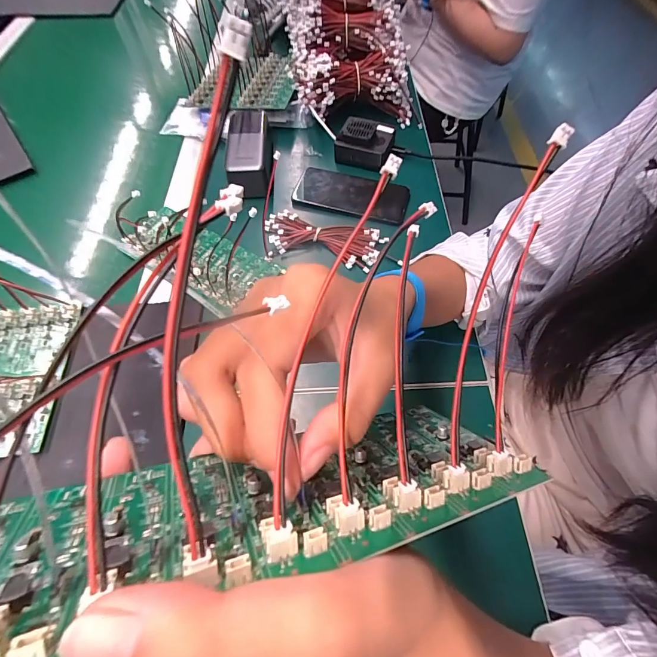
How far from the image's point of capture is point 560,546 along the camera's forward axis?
40.0 cm

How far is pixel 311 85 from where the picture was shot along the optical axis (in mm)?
522

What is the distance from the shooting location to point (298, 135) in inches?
22.76

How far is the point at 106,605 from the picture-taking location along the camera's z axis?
8.4 centimetres

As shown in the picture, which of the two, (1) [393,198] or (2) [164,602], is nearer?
(2) [164,602]

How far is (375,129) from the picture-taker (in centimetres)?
50.9

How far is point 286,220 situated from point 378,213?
0.400ft

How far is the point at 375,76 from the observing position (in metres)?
0.54

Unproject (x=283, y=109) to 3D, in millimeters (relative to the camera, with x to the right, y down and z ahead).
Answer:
(-67, -343, 559)

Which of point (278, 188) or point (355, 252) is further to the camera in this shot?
point (278, 188)

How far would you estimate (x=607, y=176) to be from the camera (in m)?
0.24

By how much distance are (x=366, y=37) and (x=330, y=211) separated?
1.011 feet

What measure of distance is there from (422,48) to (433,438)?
3.422 ft

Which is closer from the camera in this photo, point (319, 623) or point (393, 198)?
point (319, 623)

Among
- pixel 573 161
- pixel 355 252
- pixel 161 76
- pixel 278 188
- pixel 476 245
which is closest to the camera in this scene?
pixel 573 161

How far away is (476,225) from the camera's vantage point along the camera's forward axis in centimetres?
136.3

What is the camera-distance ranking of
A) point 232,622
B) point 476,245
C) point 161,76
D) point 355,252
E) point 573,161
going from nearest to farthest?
point 232,622
point 573,161
point 476,245
point 355,252
point 161,76

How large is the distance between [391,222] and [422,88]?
66.6 cm

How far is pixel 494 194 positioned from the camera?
129.7 centimetres

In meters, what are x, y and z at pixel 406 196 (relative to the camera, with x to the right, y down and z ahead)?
(0.110, -0.182, 0.486)

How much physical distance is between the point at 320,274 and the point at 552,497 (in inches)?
16.63

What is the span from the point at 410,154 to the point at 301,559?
54.3 cm

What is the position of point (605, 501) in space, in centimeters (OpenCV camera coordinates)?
(29.4, 18.1, 37.3)
